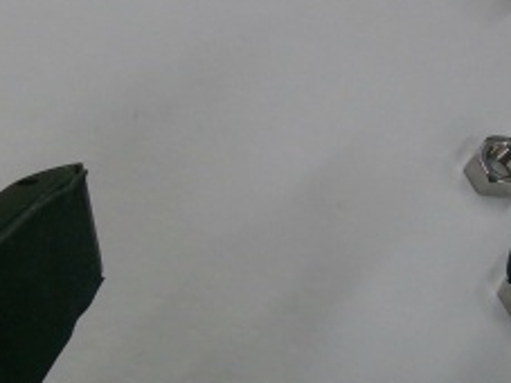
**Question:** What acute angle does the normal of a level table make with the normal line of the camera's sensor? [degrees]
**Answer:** 26

